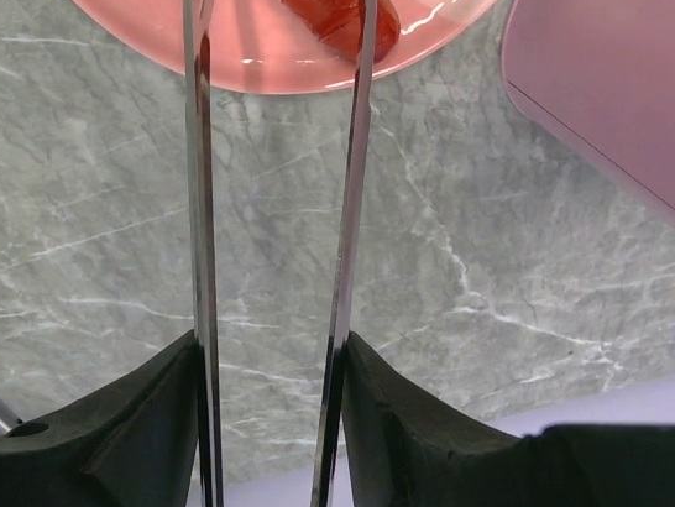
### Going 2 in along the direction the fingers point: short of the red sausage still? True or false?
true

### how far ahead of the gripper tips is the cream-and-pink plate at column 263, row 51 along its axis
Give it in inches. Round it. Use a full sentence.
The along-axis distance from the fingertips to the cream-and-pink plate works out to 4 in.

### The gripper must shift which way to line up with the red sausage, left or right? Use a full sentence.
For alignment with the red sausage, the direction of travel is right.

